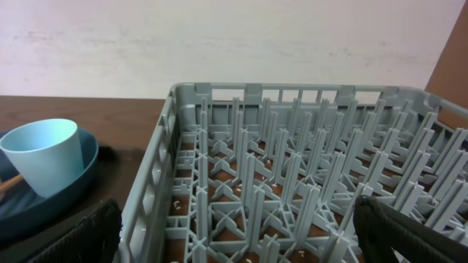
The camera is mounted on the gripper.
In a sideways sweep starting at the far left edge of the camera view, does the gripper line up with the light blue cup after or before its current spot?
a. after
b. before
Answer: b.
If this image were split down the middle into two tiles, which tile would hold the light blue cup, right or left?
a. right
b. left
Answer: b.
